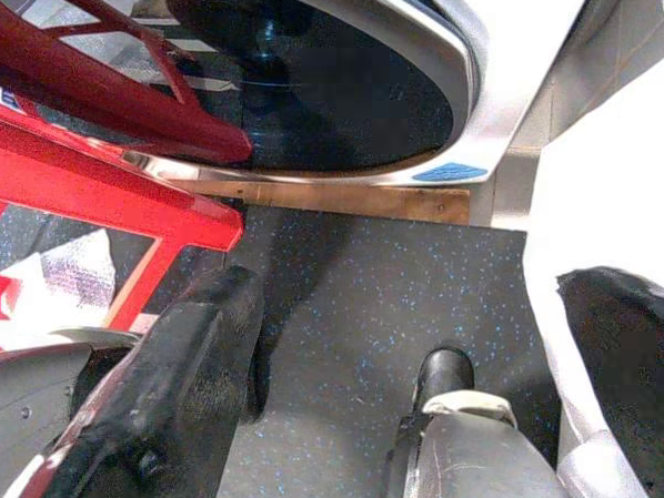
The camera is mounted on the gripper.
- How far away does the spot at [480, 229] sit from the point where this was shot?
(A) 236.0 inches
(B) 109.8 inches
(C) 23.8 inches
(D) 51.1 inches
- C
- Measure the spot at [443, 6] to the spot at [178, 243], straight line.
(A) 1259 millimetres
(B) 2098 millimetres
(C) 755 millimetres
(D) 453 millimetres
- D
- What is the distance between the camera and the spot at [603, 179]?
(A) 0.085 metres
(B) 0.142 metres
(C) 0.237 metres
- C
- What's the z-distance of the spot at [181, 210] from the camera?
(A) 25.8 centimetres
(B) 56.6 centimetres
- B
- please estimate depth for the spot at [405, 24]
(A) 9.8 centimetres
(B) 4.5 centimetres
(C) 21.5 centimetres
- C
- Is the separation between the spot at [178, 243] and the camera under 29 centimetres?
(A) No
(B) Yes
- A
